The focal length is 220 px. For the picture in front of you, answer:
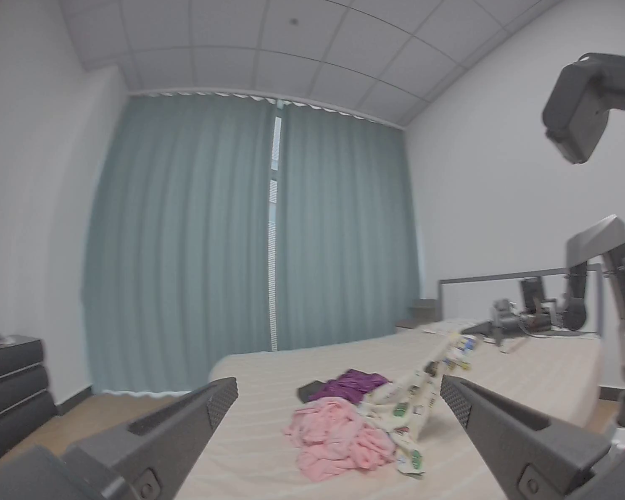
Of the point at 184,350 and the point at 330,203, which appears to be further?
the point at 330,203

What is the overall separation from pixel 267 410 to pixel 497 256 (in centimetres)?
188.4

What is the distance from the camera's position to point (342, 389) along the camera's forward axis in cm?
55.9

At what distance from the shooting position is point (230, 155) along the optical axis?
1.917 meters

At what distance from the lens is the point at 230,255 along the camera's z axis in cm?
175.6

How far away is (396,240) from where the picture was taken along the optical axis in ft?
7.408

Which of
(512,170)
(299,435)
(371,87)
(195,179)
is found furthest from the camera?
(371,87)

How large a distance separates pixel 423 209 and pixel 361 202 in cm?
75.0

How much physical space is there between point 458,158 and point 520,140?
0.662m

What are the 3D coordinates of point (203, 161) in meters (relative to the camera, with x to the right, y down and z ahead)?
(-0.993, -0.811, 1.840)

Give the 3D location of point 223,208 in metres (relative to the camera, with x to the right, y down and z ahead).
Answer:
(-0.759, -0.360, 1.814)

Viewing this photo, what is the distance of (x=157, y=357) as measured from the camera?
1.437 m

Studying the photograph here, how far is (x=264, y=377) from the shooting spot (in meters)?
0.972

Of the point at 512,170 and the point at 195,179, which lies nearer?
the point at 512,170

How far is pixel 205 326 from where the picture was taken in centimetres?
159.6

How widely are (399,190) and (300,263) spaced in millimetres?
1462

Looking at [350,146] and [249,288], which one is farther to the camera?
[350,146]

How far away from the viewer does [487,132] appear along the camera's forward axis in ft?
4.730

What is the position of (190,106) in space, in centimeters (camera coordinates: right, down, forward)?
(-128.5, -150.1, 191.3)

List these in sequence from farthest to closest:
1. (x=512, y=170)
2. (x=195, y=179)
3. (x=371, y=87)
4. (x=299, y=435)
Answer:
1. (x=371, y=87)
2. (x=195, y=179)
3. (x=512, y=170)
4. (x=299, y=435)

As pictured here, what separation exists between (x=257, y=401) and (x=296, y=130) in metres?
2.342

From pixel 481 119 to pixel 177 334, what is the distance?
321.3cm

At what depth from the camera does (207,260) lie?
1.702 meters
